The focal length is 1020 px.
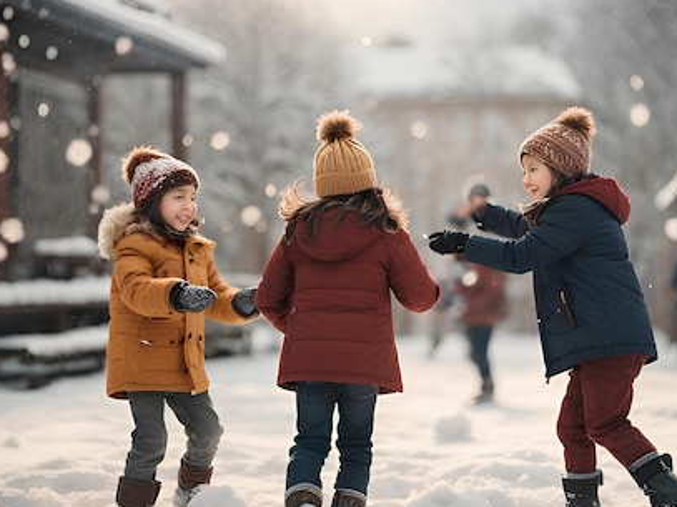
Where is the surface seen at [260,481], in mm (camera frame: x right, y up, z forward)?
(-394, -1150, 5148)

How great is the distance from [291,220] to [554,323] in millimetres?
1108

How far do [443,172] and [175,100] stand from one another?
27.0m

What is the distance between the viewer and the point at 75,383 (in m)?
9.28

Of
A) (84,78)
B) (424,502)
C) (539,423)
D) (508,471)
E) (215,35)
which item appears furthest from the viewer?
(215,35)

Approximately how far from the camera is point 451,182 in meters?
38.1

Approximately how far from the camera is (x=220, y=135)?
22.8 m

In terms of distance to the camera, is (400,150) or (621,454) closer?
(621,454)

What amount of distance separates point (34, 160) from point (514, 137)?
83.6 ft

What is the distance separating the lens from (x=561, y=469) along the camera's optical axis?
16.7 ft

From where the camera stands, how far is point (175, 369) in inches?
158

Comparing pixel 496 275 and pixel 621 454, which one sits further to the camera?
pixel 496 275

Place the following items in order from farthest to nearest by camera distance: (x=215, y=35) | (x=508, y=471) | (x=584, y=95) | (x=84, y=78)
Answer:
(x=584, y=95) > (x=215, y=35) > (x=84, y=78) > (x=508, y=471)

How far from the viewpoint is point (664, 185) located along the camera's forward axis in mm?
24976

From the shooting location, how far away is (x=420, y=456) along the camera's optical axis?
5832 millimetres

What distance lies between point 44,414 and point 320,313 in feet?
13.1

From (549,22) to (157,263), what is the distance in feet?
134

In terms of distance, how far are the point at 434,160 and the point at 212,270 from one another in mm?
34686

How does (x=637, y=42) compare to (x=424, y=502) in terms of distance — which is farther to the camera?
(x=637, y=42)

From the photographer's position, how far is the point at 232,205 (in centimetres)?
2273

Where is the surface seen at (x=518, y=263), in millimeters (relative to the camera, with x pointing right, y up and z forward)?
(682, -38, 3854)

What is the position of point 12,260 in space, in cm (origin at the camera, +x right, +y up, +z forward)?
(-338, -7, 1060)

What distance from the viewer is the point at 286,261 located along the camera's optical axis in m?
3.91
